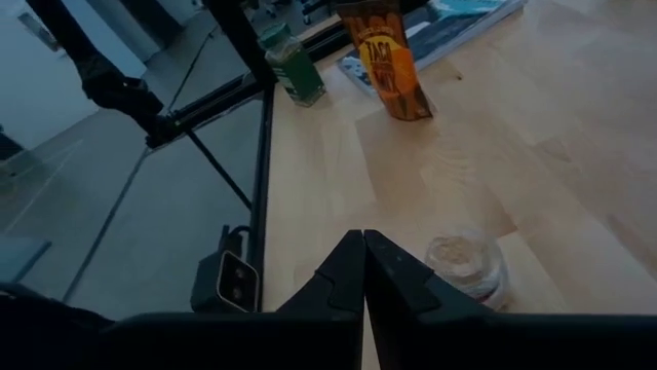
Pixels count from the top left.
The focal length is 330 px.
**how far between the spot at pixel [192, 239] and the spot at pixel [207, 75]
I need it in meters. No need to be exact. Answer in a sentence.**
The direct distance between the spot at pixel [192, 239] and the spot at pixel [207, 75] works out to 2.4 m.

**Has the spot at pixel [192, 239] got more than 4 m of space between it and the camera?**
No.

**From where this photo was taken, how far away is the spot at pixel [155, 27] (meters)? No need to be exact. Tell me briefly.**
The spot at pixel [155, 27] sits 4.8 m from the camera.

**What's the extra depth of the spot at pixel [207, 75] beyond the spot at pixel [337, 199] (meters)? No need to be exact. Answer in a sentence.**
The range offset of the spot at pixel [207, 75] beyond the spot at pixel [337, 199] is 3.3 m.

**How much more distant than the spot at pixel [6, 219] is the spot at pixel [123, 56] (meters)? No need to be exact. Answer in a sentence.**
From the viewpoint, the spot at pixel [123, 56] is farther than the spot at pixel [6, 219] by approximately 1.0 m.

